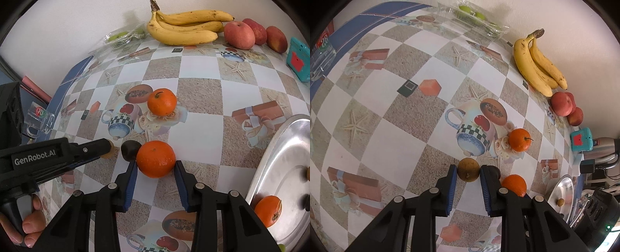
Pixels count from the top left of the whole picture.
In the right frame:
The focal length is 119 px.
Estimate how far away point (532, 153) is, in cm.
20.3
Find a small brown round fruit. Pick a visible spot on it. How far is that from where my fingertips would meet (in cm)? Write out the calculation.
Where the fingertips would meet: at (466, 167), depth ≈ 13.1 cm
Small brown round fruit: at (468, 172), depth ≈ 11.9 cm
Ahead = object depth - fingertip depth = 11.9 - 13.1 = -1.2 cm
Right of the fingertips ≈ 0.2 cm
Down from the fingertips ≈ 0.2 cm
Straight-line distance = √(ahead² + right² + down²) = √((-1.2)² + 0.2² + 0.2²) = 1.2 cm
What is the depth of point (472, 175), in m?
0.120
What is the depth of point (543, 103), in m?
0.257
